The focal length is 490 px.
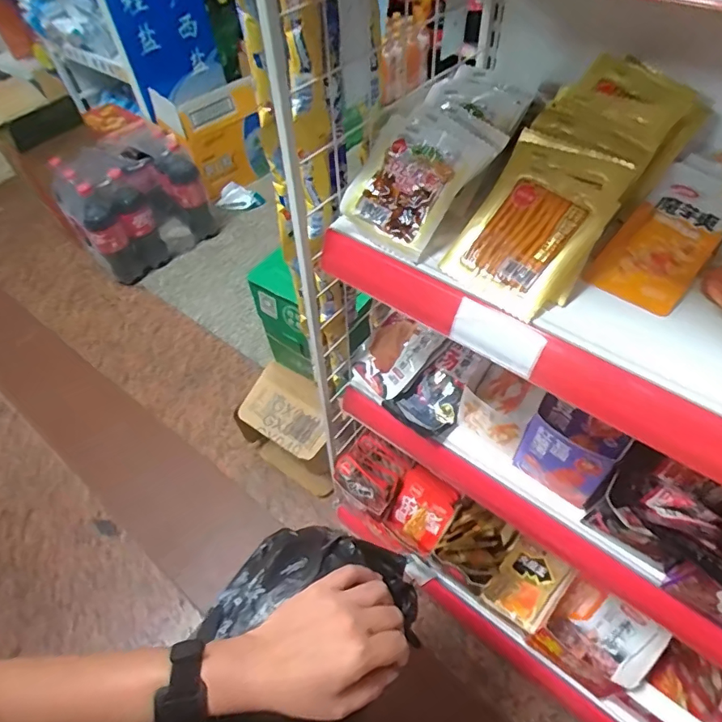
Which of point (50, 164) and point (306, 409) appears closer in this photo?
point (306, 409)

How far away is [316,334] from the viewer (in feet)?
2.00

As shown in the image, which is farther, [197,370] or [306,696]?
[197,370]

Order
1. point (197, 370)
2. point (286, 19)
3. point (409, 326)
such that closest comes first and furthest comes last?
point (286, 19) < point (409, 326) < point (197, 370)

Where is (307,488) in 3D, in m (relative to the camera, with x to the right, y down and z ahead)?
(-0.106, 0.254, 0.975)

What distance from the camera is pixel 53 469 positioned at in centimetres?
103.6

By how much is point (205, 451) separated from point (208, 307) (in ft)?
1.46

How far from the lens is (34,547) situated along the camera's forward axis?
0.95m

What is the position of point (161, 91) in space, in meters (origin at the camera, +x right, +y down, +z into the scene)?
(-0.681, -0.918, 1.670)

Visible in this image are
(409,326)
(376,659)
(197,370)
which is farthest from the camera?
(197,370)

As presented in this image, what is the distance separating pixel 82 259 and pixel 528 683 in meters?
1.52

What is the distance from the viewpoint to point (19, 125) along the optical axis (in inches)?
49.17

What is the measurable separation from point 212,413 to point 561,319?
0.91 metres

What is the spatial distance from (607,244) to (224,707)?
0.47 m

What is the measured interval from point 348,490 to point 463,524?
0.19 metres

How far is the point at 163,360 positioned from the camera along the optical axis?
1194 mm

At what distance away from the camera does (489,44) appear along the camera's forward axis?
540 millimetres

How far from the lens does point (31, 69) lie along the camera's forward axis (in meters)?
1.78

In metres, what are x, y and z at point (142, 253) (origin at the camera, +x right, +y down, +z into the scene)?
(-0.648, -0.319, 1.454)

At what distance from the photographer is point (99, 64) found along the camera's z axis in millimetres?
1633

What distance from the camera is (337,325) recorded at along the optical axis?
61.7 centimetres

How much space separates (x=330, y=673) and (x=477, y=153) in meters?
0.44

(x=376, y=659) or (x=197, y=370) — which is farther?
(x=197, y=370)
